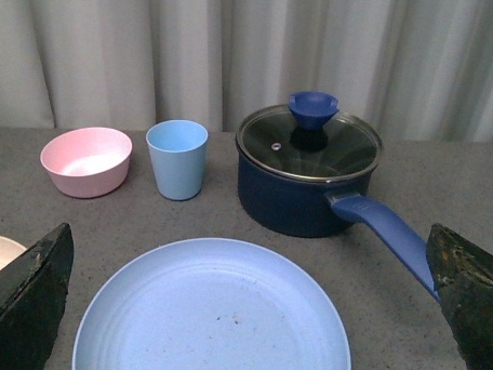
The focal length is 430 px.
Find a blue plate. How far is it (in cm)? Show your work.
Pixel: (211, 322)
Opposite edges: (84, 315), (338, 315)
Size in pixels = 338 - 84 = 254 px
True size ≈ 22.3 cm
Distance from the camera = focal length * true size / size in pixels = 430 * 22.3 / 254 = 37.8 cm
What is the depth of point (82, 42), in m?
0.643
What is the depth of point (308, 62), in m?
0.716
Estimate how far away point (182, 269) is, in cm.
44.4
